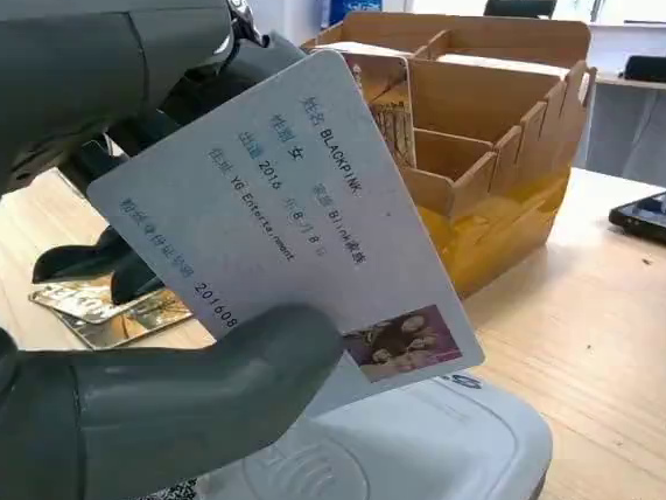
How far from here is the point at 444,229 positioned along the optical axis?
254mm

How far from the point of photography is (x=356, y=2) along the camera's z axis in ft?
1.790

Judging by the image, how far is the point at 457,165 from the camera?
27.9 centimetres

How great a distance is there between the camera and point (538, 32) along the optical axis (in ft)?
1.127
